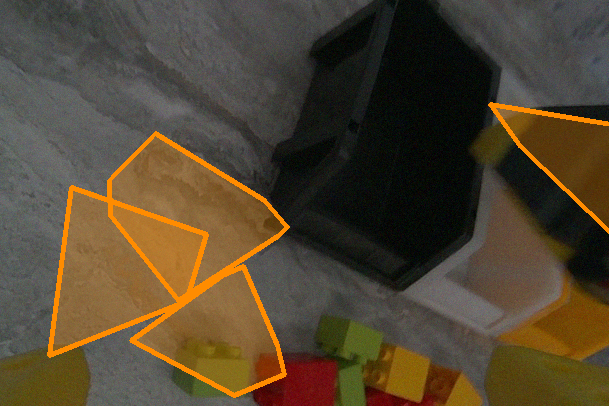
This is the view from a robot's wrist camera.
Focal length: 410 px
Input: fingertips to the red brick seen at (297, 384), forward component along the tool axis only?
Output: approximately 104 millimetres
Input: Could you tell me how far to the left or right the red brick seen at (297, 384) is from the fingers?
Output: 7 millimetres right
